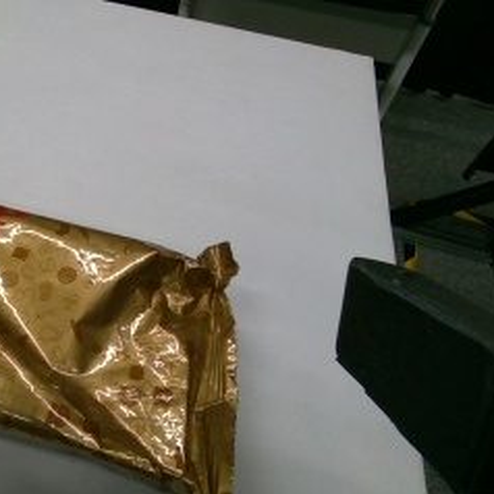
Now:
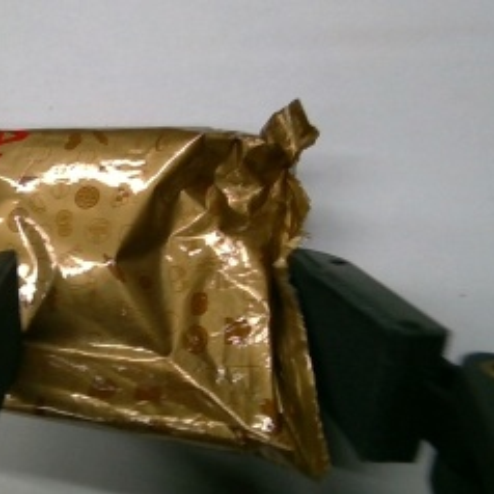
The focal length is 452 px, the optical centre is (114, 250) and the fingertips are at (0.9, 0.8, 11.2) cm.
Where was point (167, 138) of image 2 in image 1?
[133, 247]
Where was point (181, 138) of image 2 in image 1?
[143, 249]
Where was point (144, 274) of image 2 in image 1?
[98, 341]
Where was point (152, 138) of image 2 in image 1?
[122, 244]
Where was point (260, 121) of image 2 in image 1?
[195, 249]
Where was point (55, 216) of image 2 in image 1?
[39, 284]
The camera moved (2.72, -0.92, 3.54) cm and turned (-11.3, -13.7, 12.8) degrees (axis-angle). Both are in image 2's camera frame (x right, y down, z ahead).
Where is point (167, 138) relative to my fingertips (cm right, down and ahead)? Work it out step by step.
Match in image 1: (133, 247)
Lens distortion: small
With the camera's turn undone = (133, 247) rotated by (11.3, 13.7, -12.8) degrees = (234, 138)
Shift in x = 234 - 167 = 67 px
Pixels from centre = 234 - 114 = 120 px
Depth = (focal length · move right - pixels from centre · move ahead) / shift = (452 · 2.72 - 120 · 3.54) / 67 = (1229.44 - 424.8) / 67 = 804.64 / 67 = 12.0 cm
Right of the camera = (x - centre x) · depth / focal length = (167 - 114) · 12.0 / 452 = 1.4 cm
Down from the camera = (y - centre y) · depth / focal length = (138 - 250) · 12.0 / 452 = -3.0 cm
Offset = (right, down, depth) - fingertips = (1.4, -3.0, 12.0) - (0.9, 0.8, 11.2) = (0.5, -3.8, 0.8) cm
Is that point where the fingertips would close? no
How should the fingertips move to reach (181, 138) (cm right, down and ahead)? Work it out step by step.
Match in image 1: (143, 249)
Lens distortion: small
With the camera's turn undone = (143, 249) rotated by (11.3, 13.7, -12.8) degrees = (245, 137)
Shift in x = 245 - 181 = 64 px
Pixels from centre = 245 - 114 = 131 px
Depth = (focal length · move right - pixels from centre · move ahead) / shift = (452 · 2.72 - 131 · 3.54) / 64 = (1229.44 - 463.74) / 64 = 765.7 / 64 = 12.0 cm
Right of the camera = (x - centre x) · depth / focal length = (181 - 114) · 12.0 / 452 = 1.8 cm
Down from the camera = (y - centre y) · depth / focal length = (138 - 250) · 12.0 / 452 = -3.0 cm
Offset = (right, down, depth) - fingertips = (1.8, -3.0, 12.0) - (0.9, 0.8, 11.2) = (0.9, -3.8, 0.8) cm
Is that point where the fingertips would close? no
